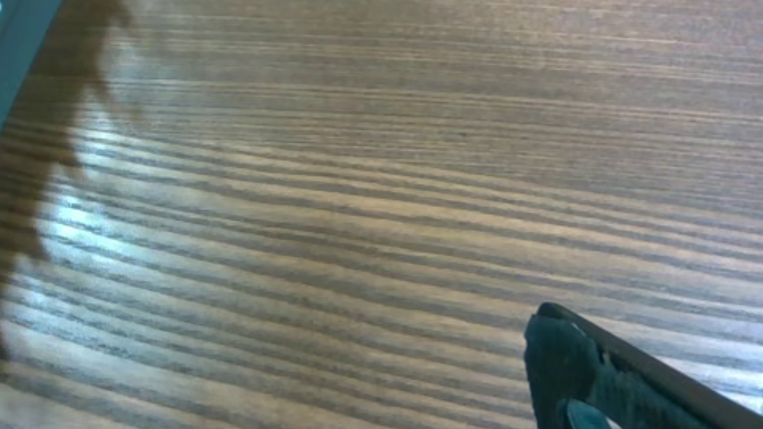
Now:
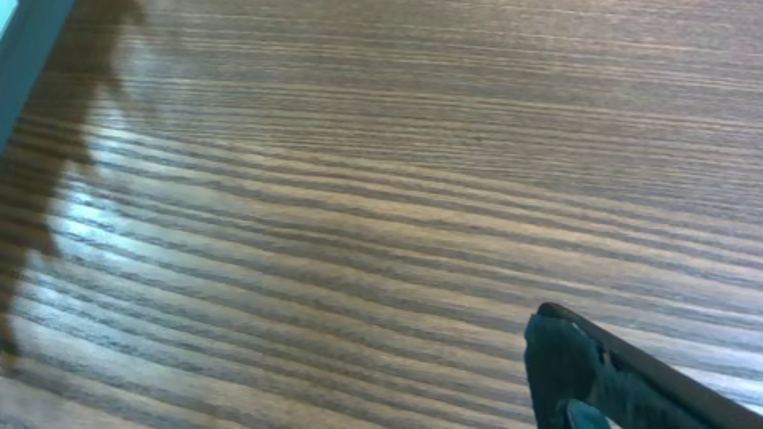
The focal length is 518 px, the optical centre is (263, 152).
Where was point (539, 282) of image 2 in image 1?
[525, 276]
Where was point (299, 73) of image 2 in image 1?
[285, 73]
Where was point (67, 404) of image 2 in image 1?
[56, 407]
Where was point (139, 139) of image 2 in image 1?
[125, 140]
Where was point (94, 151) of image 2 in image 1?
[80, 153]
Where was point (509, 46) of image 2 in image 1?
[494, 42]
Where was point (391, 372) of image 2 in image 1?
[380, 369]
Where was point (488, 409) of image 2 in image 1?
[477, 403]
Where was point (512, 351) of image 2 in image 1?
[501, 347]
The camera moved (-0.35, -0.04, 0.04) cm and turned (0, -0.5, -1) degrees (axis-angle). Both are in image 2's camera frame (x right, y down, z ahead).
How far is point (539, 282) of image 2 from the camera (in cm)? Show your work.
Same point in image 1: (525, 276)
Lens distortion: small
With the camera's turn undone = (525, 276) rotated by (0, 0.5, 1) degrees = (528, 281)
Parallax in x = 528 - 539 = -11 px
Pixels from centre = 528 - 263 = 265 px
Depth = (focal length * move right - pixels from centre * move ahead) / parallax = (518 * (-0.35) - 265 * 0.04) / (-11) = (-181.3 - 10.6) / (-11) = -191.9 / (-11) = 17.4 cm
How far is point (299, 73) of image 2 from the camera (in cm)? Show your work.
Same point in image 1: (285, 73)
Lens distortion: small
With the camera's turn undone = (285, 73) rotated by (0, 0.5, 1) degrees = (291, 73)
Parallax in x = 291 - 299 = -8 px, too small to triangulate
Estimated depth ≈ 22.0 cm
